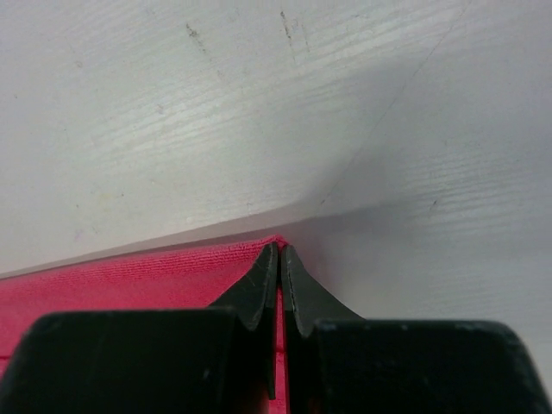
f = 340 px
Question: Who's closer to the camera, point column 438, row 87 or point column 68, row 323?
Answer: Point column 68, row 323.

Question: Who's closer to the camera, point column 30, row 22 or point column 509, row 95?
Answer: Point column 509, row 95.

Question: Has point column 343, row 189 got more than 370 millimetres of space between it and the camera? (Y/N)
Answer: N.

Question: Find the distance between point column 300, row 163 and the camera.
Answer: 156 millimetres.

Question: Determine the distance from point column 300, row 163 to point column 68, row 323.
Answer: 131 millimetres.

